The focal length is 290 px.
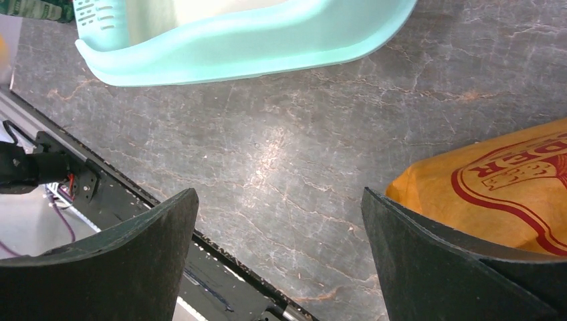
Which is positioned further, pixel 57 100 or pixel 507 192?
pixel 57 100

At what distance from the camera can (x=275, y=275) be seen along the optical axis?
1.484 feet

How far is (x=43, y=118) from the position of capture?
2.079ft

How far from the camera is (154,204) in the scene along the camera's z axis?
538 mm

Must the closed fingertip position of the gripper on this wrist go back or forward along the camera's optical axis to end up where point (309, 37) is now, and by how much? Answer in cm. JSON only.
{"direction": "forward", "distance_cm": 11.9}

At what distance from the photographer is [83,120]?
580 millimetres

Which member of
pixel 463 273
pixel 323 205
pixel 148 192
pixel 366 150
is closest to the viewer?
pixel 463 273

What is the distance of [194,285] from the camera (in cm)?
50.9

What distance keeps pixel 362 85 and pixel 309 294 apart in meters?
0.313

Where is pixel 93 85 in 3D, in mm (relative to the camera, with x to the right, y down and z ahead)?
(-370, -147, 558)

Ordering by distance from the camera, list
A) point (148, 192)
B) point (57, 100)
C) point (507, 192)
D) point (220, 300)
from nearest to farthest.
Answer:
point (507, 192), point (220, 300), point (148, 192), point (57, 100)

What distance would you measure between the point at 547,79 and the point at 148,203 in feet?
1.992

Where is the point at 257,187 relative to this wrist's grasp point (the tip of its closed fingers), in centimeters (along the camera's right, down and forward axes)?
(-3.7, 2.3, 29.9)

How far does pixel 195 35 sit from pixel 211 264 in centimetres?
37.2

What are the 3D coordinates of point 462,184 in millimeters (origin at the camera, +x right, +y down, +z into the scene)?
(139, 18, 220)

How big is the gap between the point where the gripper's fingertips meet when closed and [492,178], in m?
0.160

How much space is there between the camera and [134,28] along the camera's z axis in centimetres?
41.1

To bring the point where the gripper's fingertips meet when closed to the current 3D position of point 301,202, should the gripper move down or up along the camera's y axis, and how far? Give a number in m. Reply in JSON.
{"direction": "down", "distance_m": 0.043}

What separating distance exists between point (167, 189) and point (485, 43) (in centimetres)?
51.1

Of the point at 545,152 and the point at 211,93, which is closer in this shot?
the point at 545,152

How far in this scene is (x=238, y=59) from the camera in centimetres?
31.8

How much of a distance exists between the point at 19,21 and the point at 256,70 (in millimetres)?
661

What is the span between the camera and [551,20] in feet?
0.985

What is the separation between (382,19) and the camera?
0.883 feet

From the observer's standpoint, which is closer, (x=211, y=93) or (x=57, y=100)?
(x=211, y=93)

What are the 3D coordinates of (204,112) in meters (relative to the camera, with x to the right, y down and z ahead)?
(-0.126, -0.079, 0.469)
